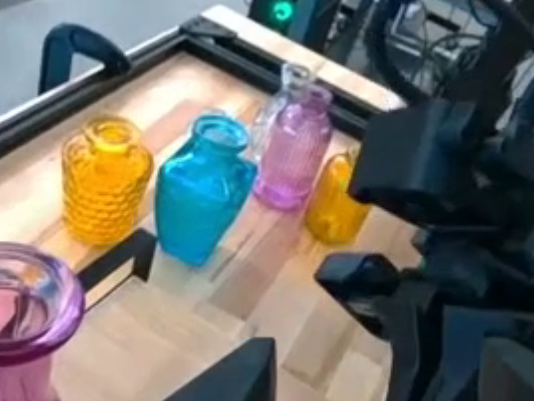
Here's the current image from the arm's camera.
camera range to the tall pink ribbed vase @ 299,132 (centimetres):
64.4
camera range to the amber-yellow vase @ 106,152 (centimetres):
51.3
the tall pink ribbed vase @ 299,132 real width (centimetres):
5.7
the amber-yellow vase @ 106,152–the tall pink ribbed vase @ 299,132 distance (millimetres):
202
